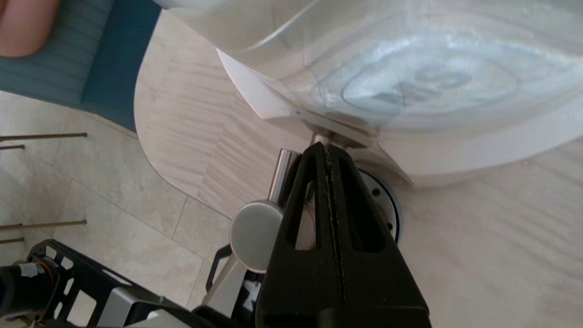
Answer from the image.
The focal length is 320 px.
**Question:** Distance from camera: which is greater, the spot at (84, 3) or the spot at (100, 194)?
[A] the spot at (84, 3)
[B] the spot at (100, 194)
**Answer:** B

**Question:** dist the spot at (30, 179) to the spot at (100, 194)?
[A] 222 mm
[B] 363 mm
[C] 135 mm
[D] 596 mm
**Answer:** D

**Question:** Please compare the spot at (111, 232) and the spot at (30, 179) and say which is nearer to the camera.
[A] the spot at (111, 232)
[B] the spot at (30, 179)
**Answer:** A

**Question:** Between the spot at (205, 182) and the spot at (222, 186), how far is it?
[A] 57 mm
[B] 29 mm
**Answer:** B

